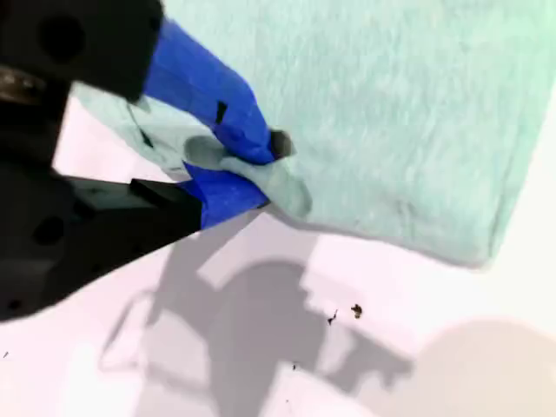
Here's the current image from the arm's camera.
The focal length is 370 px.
What is the Euclidean distance between point (16, 363) and point (409, 401)?
[a] 8 cm
[b] 16 cm
[c] 4 cm
[b] 16 cm

Guess how far point (76, 393) is from the lens.
[a] 10 cm
[b] 14 cm
[c] 7 cm
[b] 14 cm

Could you work out the distance between point (69, 370) and point (281, 357)?
[a] 9 cm
[b] 13 cm
[a] 9 cm

Measure point (76, 393) to point (334, 299), straight line.
[a] 28 cm
[b] 11 cm
[c] 18 cm
[b] 11 cm

I'm checking: point (16, 363) further than 30 cm from the camera?
[a] Yes
[b] No
[b] No

How far back from the lens is point (409, 401)?
[a] 8 cm
[b] 4 cm
[a] 8 cm

Distance of point (69, 370) from the lens?
[a] 14 cm
[b] 7 cm
[a] 14 cm

